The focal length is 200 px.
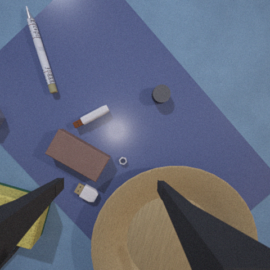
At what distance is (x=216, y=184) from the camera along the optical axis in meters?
0.253

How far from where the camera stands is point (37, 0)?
0.251m

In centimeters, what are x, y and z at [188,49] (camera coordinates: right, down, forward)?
(7.0, -11.4, 26.3)

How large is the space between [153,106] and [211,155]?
103 millimetres

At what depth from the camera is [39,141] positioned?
0.260 metres

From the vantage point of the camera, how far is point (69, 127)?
0.854ft

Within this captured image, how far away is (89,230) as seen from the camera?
270 millimetres

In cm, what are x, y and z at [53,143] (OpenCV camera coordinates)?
(-10.3, 1.1, 24.2)

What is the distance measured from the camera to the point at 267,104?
10.71 inches

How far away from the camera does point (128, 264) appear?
26.9cm

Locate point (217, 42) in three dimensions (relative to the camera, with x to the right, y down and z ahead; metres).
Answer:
(0.109, -0.122, 0.264)

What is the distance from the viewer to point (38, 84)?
255 mm

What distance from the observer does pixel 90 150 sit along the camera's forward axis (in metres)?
0.244
